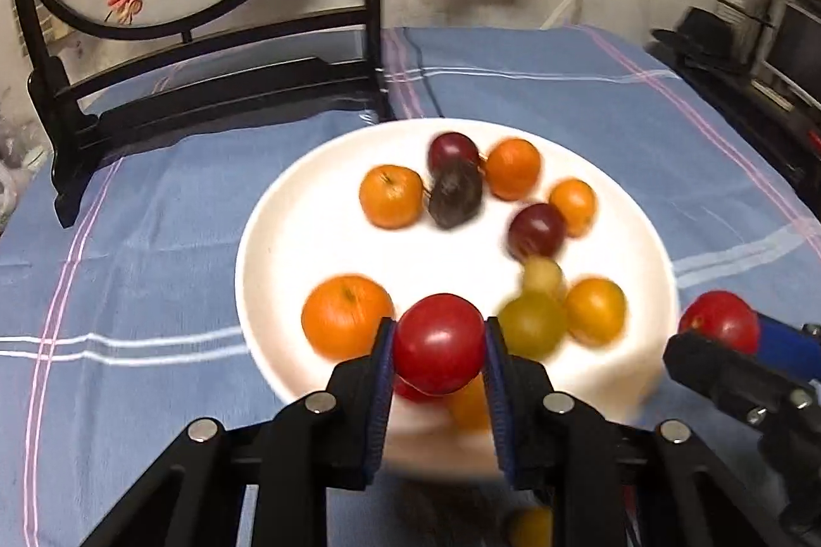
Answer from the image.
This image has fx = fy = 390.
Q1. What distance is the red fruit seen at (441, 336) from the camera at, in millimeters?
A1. Approx. 103 mm

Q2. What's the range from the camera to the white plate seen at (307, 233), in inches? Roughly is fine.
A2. Approx. 9 in

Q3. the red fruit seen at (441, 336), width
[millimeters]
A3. Approx. 26 mm

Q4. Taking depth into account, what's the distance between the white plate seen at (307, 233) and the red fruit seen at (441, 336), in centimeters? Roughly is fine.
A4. Approx. 16 cm

